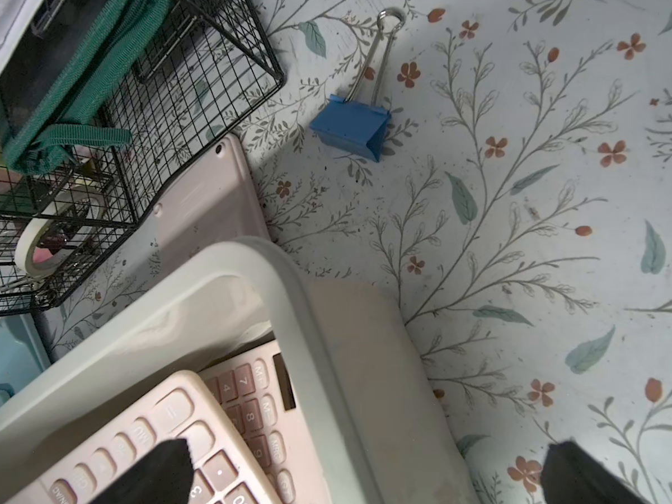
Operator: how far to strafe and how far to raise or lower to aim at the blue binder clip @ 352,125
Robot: 1.5 centimetres to the left and 4.1 centimetres up.
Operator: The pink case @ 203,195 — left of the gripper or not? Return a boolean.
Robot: True
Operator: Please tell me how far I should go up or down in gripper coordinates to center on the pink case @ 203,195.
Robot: 2.4 centimetres down.
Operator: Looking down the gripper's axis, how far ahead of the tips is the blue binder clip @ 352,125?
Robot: About 20.6 centimetres.
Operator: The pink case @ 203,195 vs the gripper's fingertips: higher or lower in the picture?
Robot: Higher.
